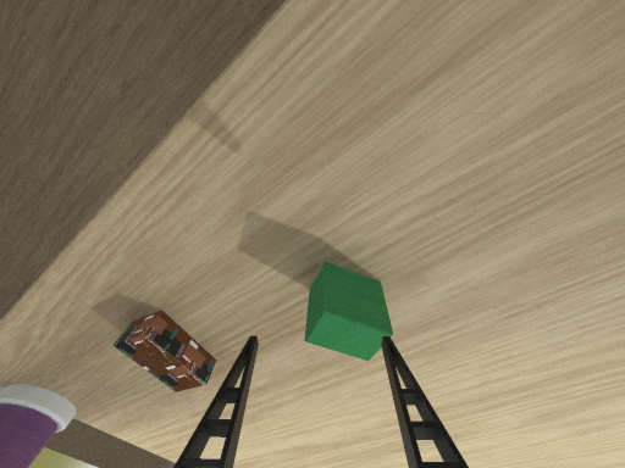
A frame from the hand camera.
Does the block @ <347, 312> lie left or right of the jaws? right
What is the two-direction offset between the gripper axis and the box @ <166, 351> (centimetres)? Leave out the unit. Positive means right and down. [-13.3, 9.9]
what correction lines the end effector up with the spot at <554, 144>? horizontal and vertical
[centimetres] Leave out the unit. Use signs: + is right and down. [13.3, -7.6]
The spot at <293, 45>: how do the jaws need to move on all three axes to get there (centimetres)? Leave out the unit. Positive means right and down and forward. [-1.4, -12.2, 8.1]
